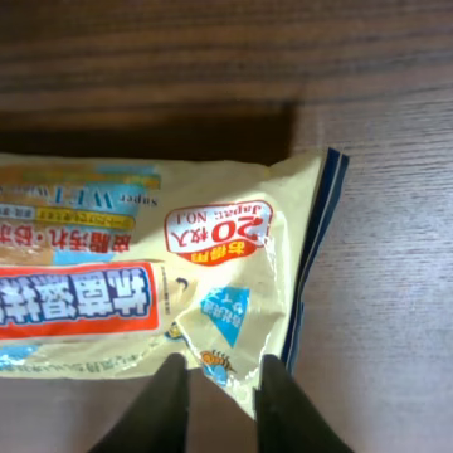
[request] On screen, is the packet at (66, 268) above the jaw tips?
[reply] Yes
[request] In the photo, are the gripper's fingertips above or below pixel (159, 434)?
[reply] Above
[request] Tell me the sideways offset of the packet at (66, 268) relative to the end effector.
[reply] Left 2.3 in
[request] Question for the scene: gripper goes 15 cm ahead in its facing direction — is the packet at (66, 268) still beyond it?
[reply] No
